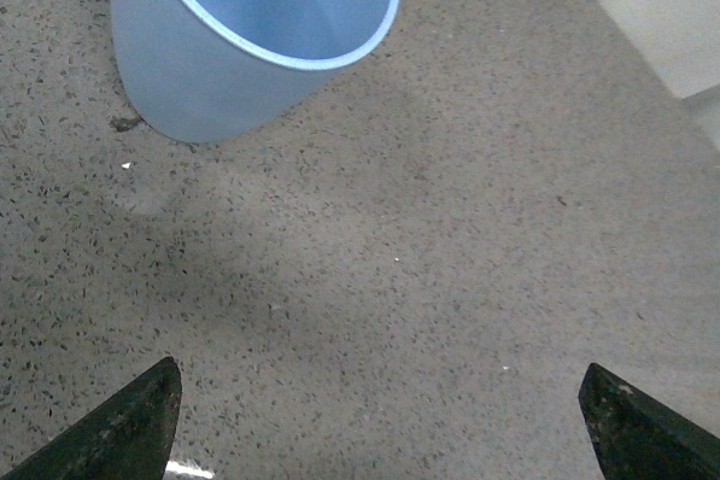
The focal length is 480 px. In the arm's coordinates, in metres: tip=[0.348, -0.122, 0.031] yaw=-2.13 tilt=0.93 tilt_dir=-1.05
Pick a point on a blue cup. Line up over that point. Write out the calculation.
Blue cup: at (211, 65)
Going straight down, the gripper lands at: (193, 396)
Gap right in the picture: about -0.035 m (as if seen from straight overhead; perspective puts the point's pixel right of the landing spot)
Gap up in the picture: about 0.082 m
Picture right, in the arm's axes = (cos(yaw), sin(yaw)) = (cos(-2.13), sin(-2.13)) = (-0.531, -0.848)
Picture up, in the arm's axes = (-sin(yaw), cos(yaw)) = (0.848, -0.531)
Move = gap right * picture right + gap up * picture up = -0.035 * (-0.531, -0.848) + 0.082 * (0.848, -0.531) = (0.088, -0.014) m
Target = tip + move = (0.348, -0.122) + (0.088, -0.014) = (0.436, -0.136) m
Distance to move = sqrt(0.088^2 + (-0.014)^2) = 0.089 m
Lined up to begin with (within 0.02 m)? 0.089 >= 0.02, so no
